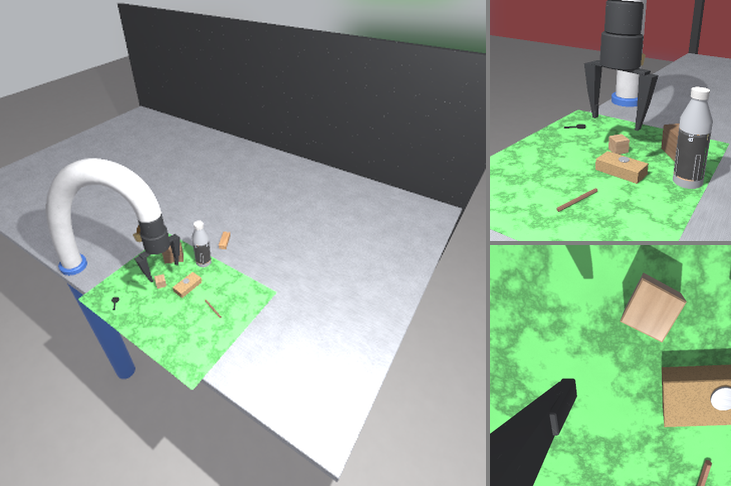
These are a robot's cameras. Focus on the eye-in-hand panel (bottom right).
Q: My camera shows the block at (x=653, y=307); should I move up or down in this frame to point straight at it?
A: up
Q: How much lateral travel brings the tool tip in line with the box at (x=699, y=389)? Measure in m. No need to be exact.
A: right: 0.03 meters
Q: up or down in the cam view to aim at the coin
A: down
